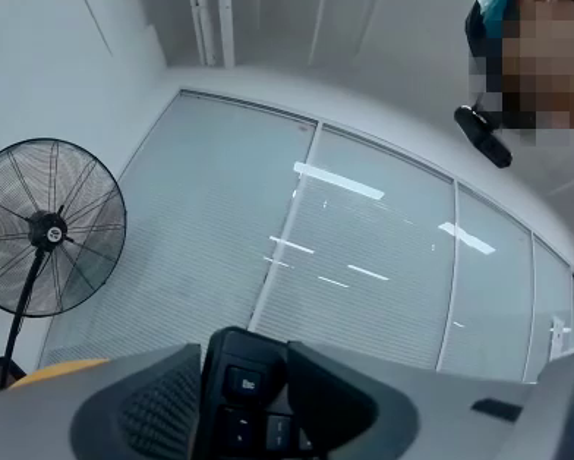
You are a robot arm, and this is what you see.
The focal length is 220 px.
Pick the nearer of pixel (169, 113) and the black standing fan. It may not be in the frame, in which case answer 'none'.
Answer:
The black standing fan is nearer the lens.
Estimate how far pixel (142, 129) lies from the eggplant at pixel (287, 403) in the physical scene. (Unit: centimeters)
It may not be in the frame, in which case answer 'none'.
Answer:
none
